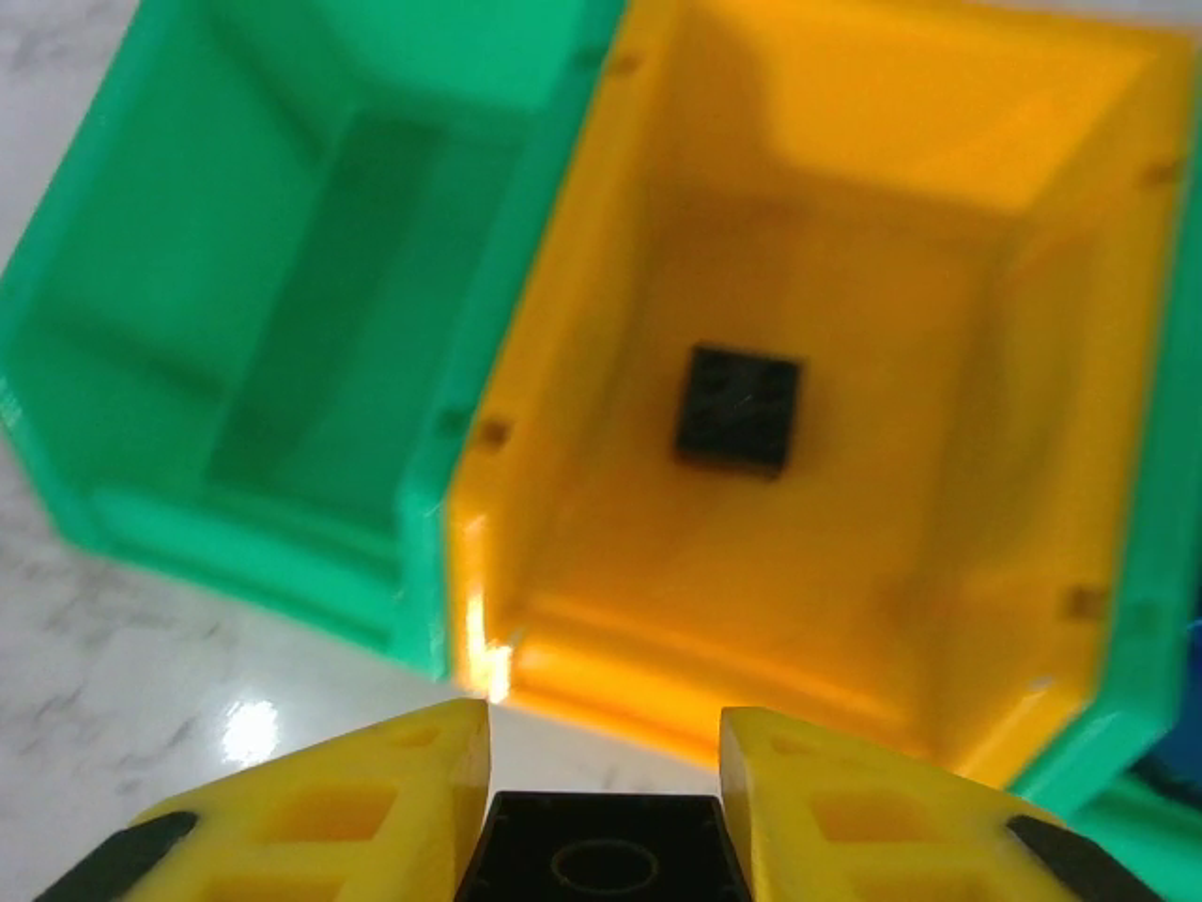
The small black plastic brick @ (740, 395) measures 1.2 inches across.
The camera sees the yellow plastic bin @ (915, 202) at a depth of 8.5 inches.
From the camera's viewpoint, the farther of the small black plastic brick @ (740, 395) and the green plastic bin @ (260, 290) is the green plastic bin.
